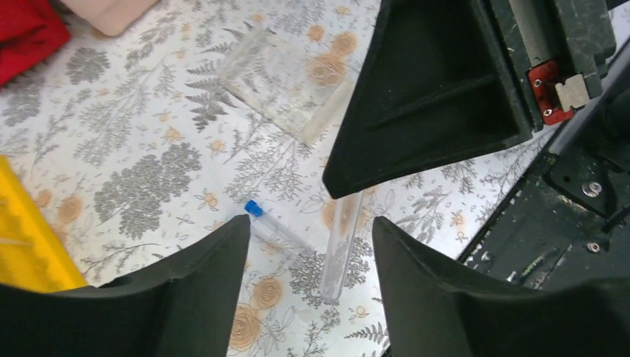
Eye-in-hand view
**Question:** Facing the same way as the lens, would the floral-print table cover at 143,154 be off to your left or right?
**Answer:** left

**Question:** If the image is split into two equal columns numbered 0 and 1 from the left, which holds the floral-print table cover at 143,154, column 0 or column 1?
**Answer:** column 0

